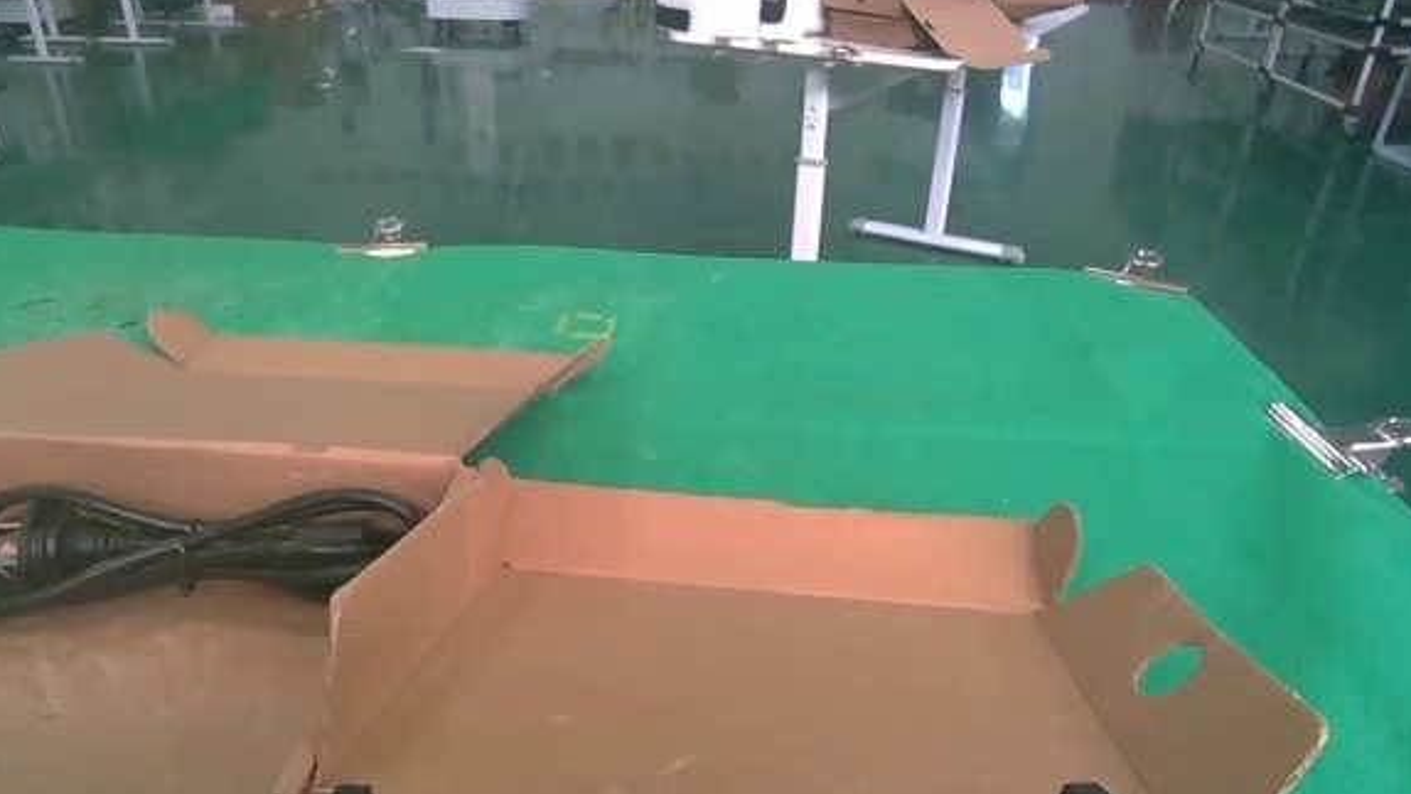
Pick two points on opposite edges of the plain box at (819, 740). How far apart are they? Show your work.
Physical size: about 25.9 cm
Edges: (331, 703), (1297, 778)
Apparent size = sqrt((1297 - 331)^2 + (778 - 703)^2) = 969 px
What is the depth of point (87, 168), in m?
3.288
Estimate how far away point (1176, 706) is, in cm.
29.5
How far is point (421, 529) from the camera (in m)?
0.334
